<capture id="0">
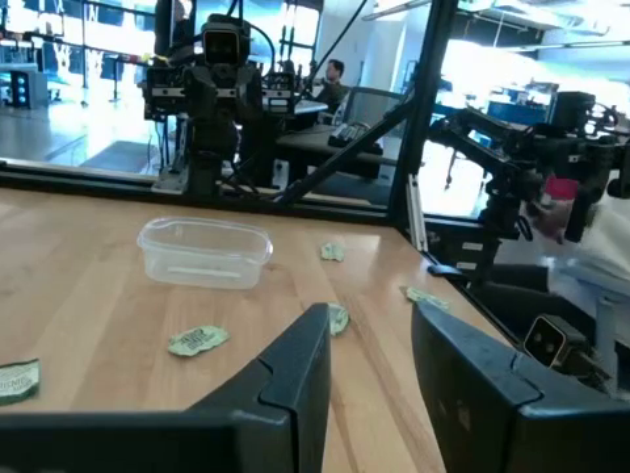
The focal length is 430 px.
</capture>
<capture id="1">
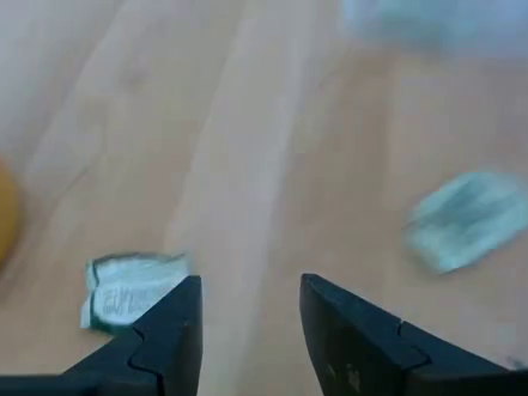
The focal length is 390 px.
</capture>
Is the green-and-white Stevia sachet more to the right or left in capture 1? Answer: right
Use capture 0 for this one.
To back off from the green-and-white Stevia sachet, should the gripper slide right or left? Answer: right
